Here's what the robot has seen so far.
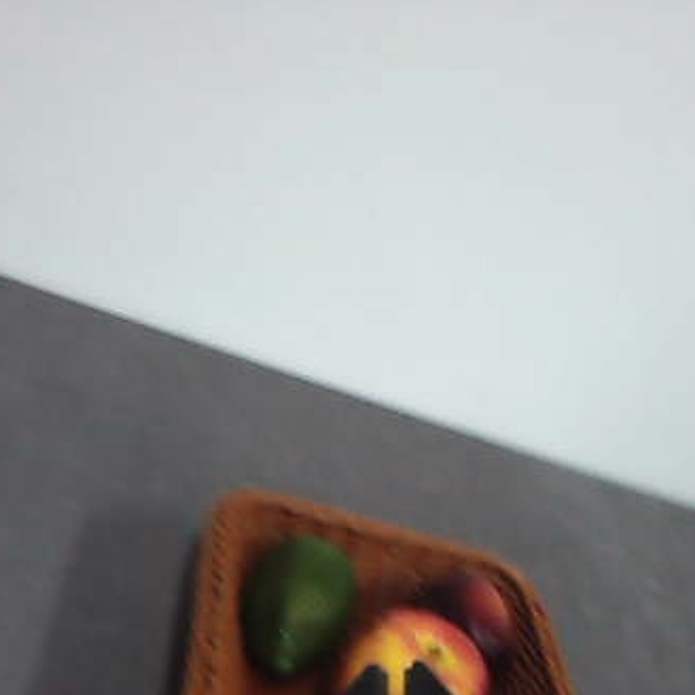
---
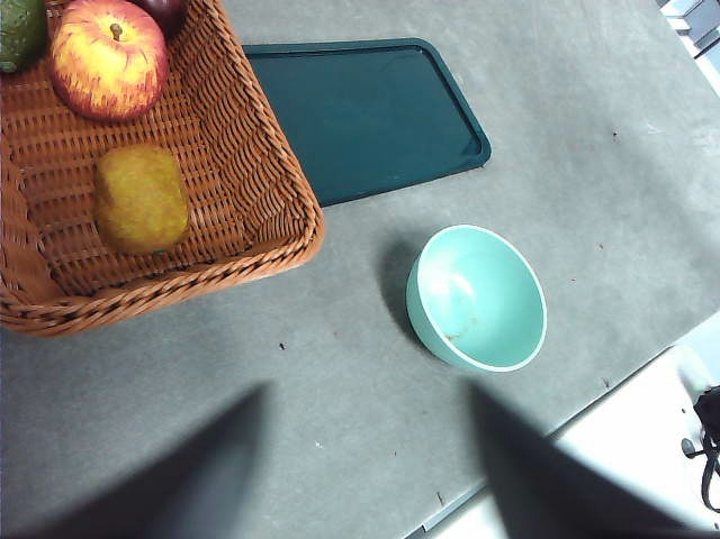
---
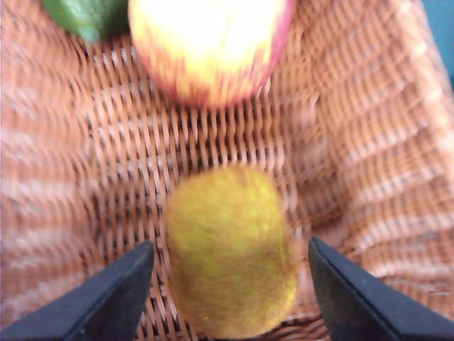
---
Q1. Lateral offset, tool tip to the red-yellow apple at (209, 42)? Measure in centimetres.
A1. Left 0.9 cm

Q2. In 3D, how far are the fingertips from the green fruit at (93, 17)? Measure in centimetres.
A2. 12.5 cm

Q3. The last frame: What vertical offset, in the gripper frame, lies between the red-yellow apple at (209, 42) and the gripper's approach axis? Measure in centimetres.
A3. Up 7.3 cm

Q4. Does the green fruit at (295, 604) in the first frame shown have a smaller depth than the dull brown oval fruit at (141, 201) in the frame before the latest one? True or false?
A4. False

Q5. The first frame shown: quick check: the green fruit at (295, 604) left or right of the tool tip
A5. Left

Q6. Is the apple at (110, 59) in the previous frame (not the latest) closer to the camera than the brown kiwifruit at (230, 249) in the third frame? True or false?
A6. False

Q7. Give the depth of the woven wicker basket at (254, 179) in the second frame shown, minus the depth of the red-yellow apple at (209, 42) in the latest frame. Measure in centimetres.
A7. 24.7 cm

